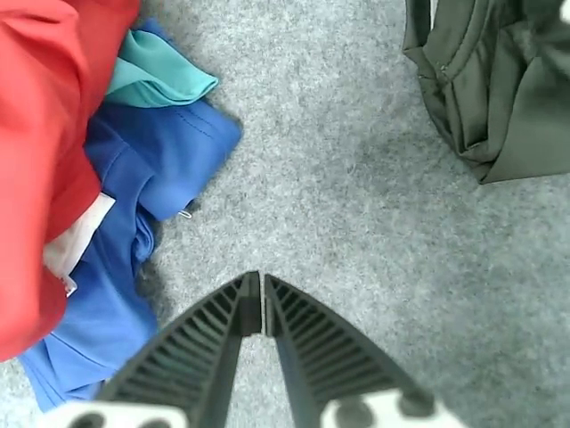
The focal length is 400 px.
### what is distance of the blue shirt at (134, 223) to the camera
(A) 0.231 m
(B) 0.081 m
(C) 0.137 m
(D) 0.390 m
A

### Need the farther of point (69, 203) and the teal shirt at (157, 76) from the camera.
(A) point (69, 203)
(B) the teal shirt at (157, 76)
B

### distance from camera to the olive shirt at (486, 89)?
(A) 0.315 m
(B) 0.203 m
B

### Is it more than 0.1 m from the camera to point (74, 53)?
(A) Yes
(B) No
A

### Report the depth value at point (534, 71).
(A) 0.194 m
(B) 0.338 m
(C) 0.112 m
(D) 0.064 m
A

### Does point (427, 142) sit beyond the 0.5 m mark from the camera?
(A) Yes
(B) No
B

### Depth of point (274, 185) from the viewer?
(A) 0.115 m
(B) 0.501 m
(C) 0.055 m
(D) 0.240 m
D

